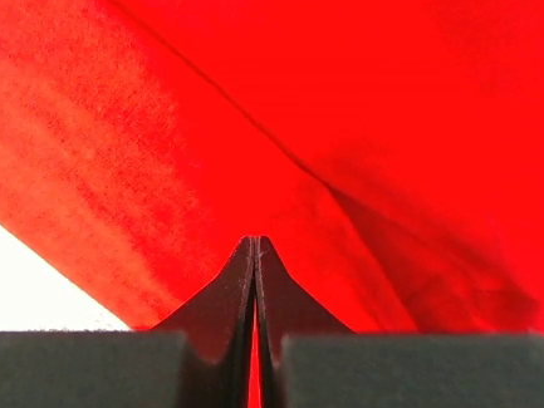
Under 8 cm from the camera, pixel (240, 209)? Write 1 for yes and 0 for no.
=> 0
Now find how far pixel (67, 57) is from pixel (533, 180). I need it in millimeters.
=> I'd say 140 mm.
